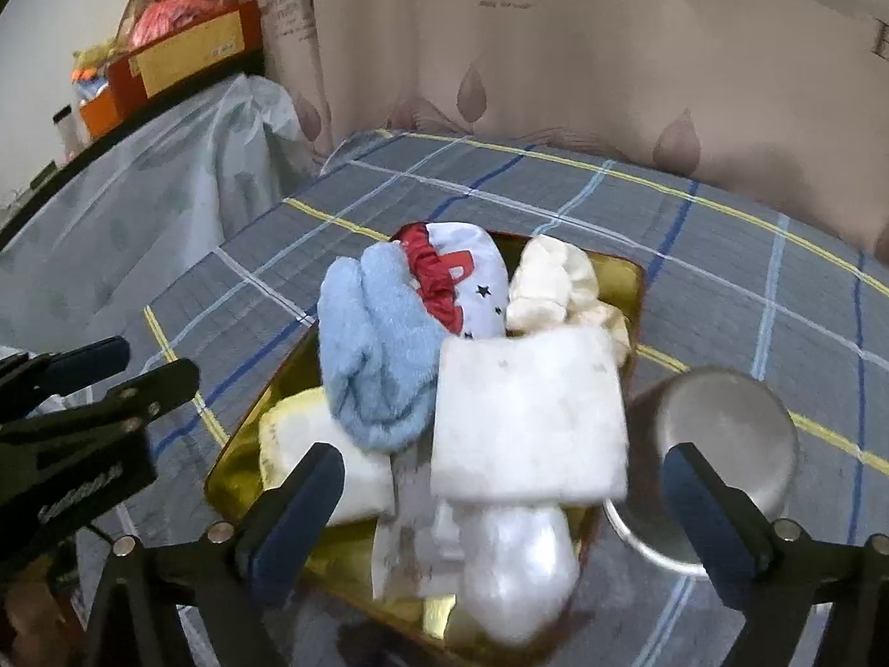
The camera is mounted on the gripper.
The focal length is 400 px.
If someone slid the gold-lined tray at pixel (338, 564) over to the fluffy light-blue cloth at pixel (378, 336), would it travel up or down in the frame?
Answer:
up
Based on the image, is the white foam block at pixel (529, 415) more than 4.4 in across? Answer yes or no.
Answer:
No.
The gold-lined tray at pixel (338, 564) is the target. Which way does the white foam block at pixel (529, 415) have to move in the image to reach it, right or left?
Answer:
left
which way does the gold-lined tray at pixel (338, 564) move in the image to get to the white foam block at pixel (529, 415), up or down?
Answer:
up
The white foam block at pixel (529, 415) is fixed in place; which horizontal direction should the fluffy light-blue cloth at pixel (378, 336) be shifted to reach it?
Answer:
right
